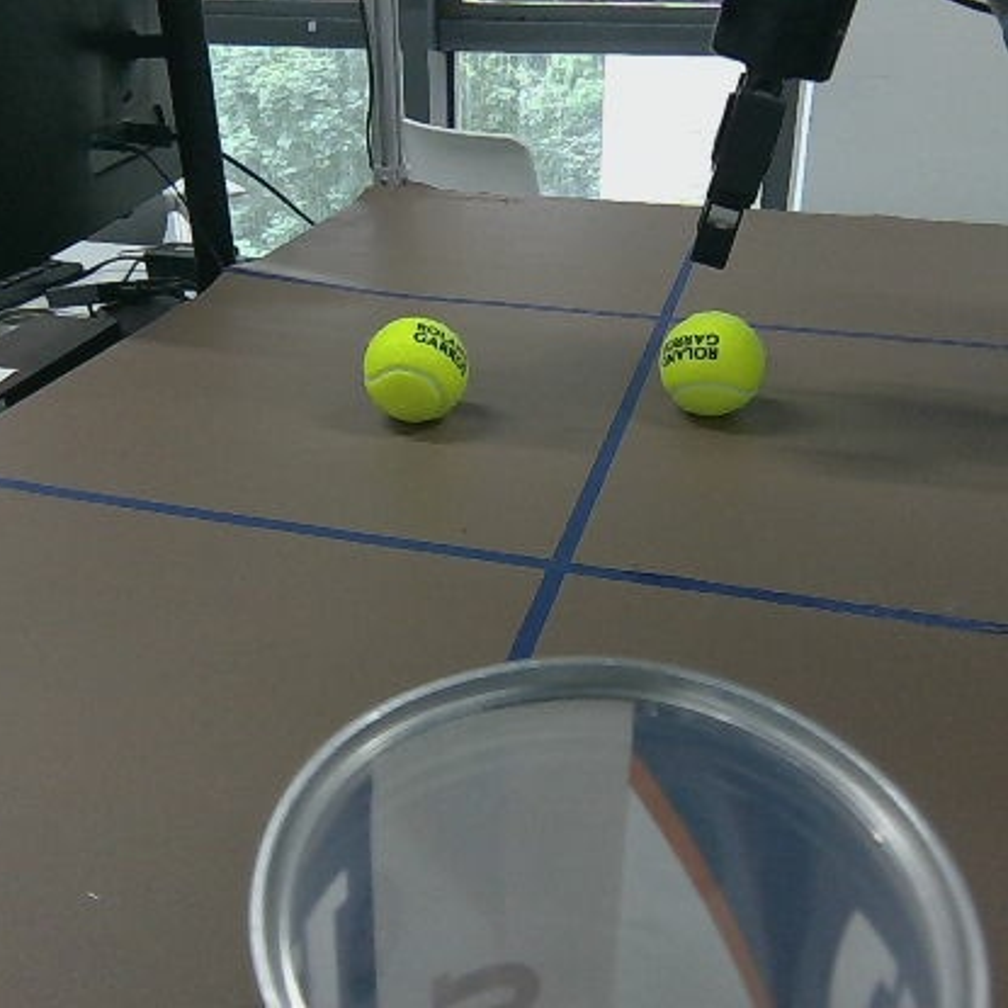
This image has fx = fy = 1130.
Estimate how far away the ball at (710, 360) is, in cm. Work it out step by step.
Physical size ≈ 6.8 cm
Edges: (681, 321), (743, 404)
Size in pixels = √((743 − 681)² + (404 − 321)²) = 104 px
Depth = focal length × physical size ÷ size in pixels = 1130 × 6.8 ÷ 104 = 73.9 cm
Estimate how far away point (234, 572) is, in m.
0.575
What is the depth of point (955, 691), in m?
0.492
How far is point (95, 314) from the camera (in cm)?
106.7
